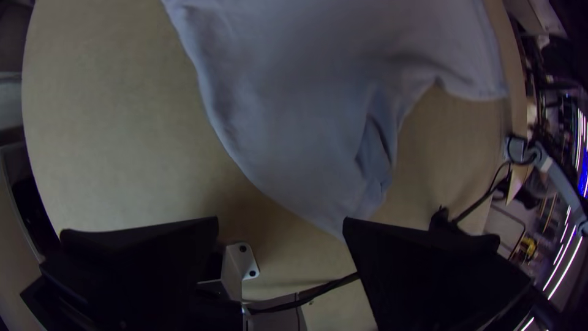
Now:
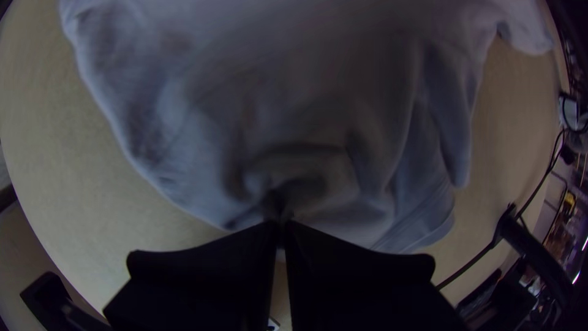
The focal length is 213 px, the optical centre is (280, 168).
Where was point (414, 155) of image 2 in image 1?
[363, 148]
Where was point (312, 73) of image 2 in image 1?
[317, 94]
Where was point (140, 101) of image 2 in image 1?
[221, 81]
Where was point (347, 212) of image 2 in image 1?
[322, 173]
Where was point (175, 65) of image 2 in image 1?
[248, 69]
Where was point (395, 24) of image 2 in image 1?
[365, 76]
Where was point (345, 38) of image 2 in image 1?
[337, 80]
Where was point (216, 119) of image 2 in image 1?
[265, 105]
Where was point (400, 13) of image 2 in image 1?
[369, 70]
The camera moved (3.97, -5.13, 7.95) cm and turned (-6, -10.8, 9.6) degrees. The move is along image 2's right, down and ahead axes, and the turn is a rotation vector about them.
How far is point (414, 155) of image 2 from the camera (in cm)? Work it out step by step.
Match in image 1: (363, 148)
Lens distortion: too large to triangulate
Depth: about 10.5 cm
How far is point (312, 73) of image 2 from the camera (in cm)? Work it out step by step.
Match in image 1: (317, 94)
Lens distortion: too large to triangulate
Depth: about 9.2 cm
